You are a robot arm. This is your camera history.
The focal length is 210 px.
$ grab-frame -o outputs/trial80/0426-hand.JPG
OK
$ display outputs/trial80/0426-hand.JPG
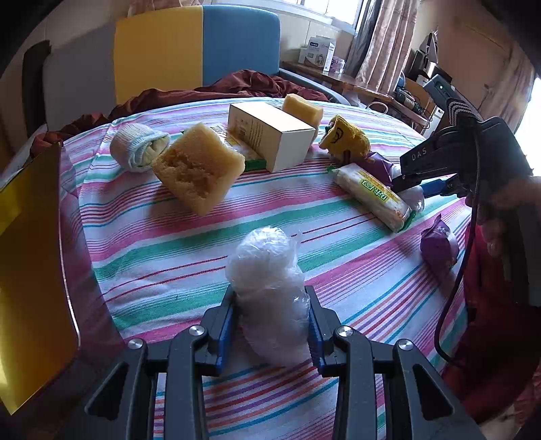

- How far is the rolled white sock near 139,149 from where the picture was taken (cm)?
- 15.9cm.
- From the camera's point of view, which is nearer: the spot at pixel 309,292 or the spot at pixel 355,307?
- The spot at pixel 309,292.
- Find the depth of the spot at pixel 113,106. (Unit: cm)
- 54.0cm.
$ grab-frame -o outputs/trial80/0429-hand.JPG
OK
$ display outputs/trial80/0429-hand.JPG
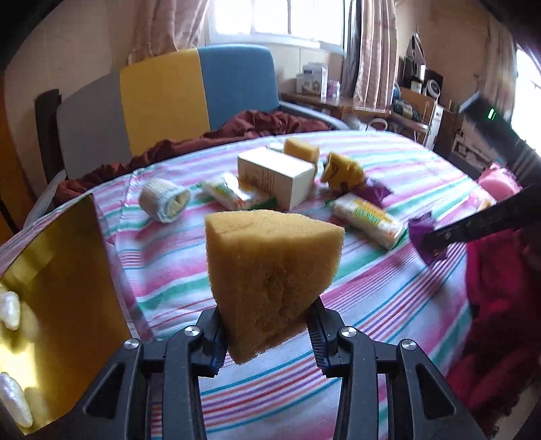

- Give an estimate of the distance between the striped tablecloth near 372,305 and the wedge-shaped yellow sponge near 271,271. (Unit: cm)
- 14.4cm.
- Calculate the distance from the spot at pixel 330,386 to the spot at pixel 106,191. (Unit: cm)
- 48.3cm.
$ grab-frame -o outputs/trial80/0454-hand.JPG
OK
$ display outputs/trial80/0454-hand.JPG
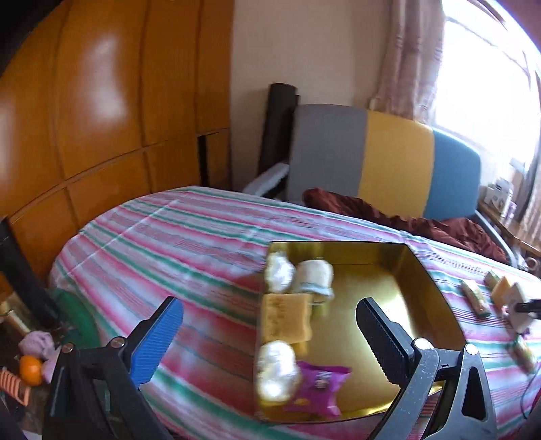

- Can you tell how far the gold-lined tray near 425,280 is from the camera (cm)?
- 27.4cm.
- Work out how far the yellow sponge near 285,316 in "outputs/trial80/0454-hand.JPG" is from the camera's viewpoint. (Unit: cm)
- 24.3cm.
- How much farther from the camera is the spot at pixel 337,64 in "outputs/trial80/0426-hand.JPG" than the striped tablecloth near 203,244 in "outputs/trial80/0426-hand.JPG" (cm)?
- 83.0cm.
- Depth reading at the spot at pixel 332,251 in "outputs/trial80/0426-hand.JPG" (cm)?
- 16.4cm.
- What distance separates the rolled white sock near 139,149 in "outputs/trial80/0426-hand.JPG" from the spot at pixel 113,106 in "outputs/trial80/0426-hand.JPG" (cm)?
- 78.3cm.
